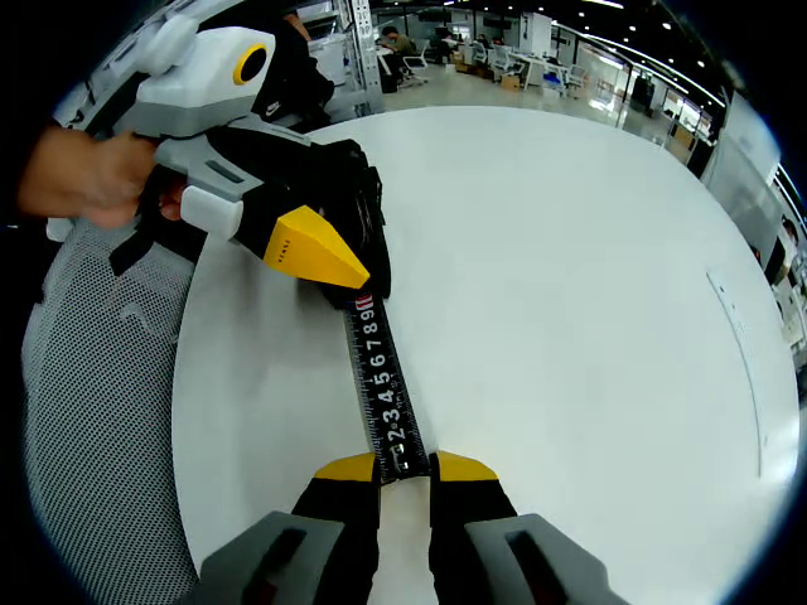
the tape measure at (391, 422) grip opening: 0.022 m.
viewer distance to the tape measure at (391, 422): 0.112 m.
